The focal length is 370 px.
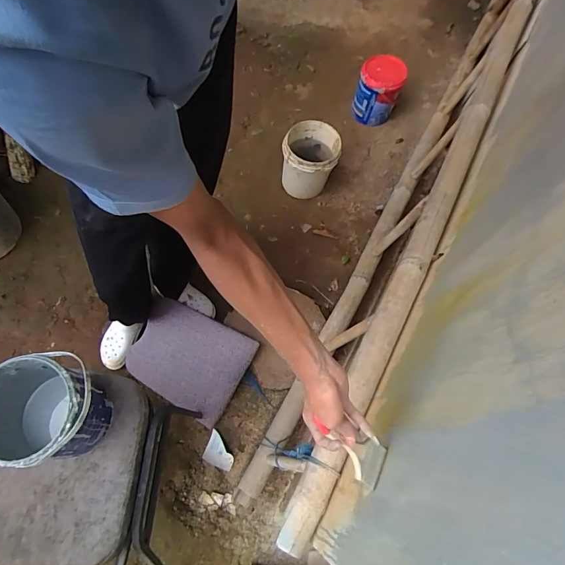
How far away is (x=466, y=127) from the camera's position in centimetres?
115.6

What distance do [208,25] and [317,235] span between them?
123.4cm

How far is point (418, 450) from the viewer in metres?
0.517

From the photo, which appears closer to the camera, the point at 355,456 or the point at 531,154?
the point at 355,456

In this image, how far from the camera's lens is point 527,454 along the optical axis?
1.113 ft

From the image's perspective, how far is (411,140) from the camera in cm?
174.0

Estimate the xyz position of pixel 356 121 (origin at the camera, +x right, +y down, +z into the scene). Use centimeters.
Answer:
(30.6, -69.9, 177.8)

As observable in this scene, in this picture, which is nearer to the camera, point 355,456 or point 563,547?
point 563,547

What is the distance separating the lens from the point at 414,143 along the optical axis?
67.95 inches

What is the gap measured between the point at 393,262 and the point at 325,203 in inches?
14.12

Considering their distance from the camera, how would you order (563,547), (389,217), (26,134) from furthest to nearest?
(389,217)
(563,547)
(26,134)

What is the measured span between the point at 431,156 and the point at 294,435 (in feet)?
3.848

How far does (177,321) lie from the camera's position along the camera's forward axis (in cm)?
115.7

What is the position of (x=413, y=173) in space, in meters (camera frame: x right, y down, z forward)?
(0.486, -0.404, 1.546)

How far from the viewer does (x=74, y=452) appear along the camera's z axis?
25.07 inches

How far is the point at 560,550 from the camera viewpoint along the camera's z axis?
0.261m

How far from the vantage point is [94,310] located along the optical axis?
1284mm

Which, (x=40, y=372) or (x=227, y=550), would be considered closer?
(x=40, y=372)

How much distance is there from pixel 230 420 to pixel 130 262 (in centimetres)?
67.6

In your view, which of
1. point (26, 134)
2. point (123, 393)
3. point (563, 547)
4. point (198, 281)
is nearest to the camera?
point (26, 134)

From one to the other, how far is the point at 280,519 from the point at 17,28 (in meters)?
1.213

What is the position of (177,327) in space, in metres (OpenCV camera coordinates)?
(-0.348, 0.154, 1.157)

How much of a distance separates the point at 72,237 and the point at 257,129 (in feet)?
2.994
